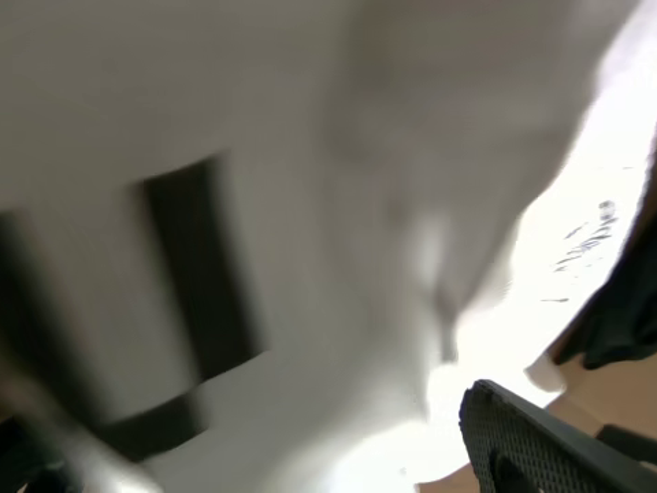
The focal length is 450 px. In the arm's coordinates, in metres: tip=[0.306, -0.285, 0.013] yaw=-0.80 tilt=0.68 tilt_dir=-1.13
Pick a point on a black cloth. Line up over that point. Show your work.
Black cloth: pixel (648, 301)
Spot straight below the gripper: (211, 330)
Offset right in the image ≈ 0.386 m
Offset up in the image ≈ -0.181 m (measured in the arm's xy plane; from this camera angle, the point appears above the landing spot)
Image right, in the arm's axes = (cos(yaw), sin(yaw)) = (cos(-0.80), sin(-0.80)) = (0.697, -0.717)
Image up, in the arm's axes = (-sin(yaw), cos(yaw)) = (0.717, 0.697)
Move = offset right × image right + offset up × image up = 0.386 × (0.697, -0.717) + (-0.181) × (0.717, 0.697) = (0.139, -0.403) m
Goal = tip + move = (0.306, -0.285) + (0.139, -0.403) = (0.445, -0.688) m
Distance to move = √(0.139² + (-0.403)²) = 0.426 m
Lined up before the move (within 0.02 m)? 0.426 ≥ 0.02, so no
